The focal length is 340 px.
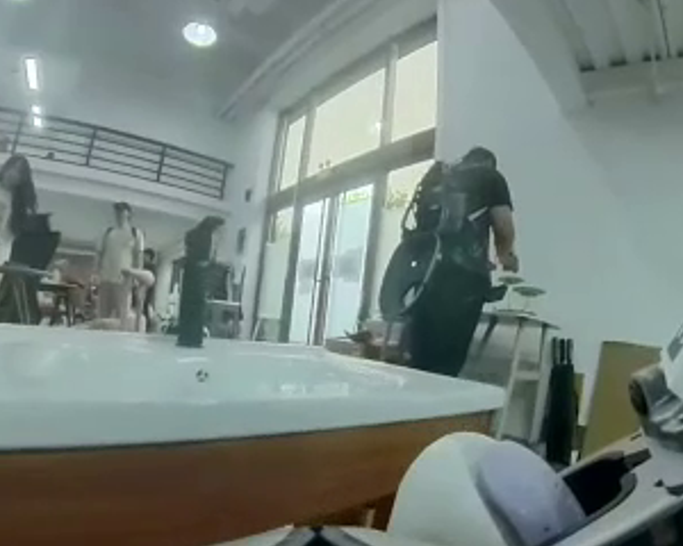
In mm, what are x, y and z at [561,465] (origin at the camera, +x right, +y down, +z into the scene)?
(1383, 1083, 1706)

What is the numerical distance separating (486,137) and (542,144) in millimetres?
502

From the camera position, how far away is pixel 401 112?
415.8 centimetres

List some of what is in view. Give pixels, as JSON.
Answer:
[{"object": "bottle", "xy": [476, 494]}]

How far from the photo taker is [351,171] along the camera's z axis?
4505mm

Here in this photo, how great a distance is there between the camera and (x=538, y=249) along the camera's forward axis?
7.865 feet

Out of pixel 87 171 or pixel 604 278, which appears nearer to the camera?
pixel 604 278

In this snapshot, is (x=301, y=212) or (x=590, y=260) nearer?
(x=590, y=260)

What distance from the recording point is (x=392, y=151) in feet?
13.21

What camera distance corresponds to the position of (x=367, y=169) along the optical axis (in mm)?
4311

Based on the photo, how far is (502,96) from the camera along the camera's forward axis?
111.52 inches

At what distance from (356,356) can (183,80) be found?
6330mm

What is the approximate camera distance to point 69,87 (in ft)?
15.73

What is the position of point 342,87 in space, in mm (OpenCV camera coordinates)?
(49, -2779, 5122)

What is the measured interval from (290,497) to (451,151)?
3.33 meters

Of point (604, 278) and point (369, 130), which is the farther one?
point (369, 130)

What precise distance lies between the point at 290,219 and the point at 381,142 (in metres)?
1.83

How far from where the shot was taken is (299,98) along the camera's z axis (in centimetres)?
595.7
